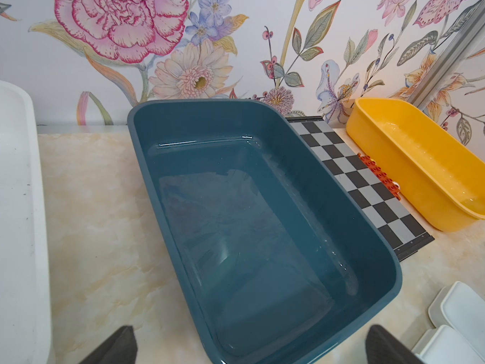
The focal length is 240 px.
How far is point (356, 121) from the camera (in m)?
0.552
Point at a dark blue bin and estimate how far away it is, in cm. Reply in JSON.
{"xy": [287, 268], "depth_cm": 31.6}
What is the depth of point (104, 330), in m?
0.226
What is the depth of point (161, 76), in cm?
39.3
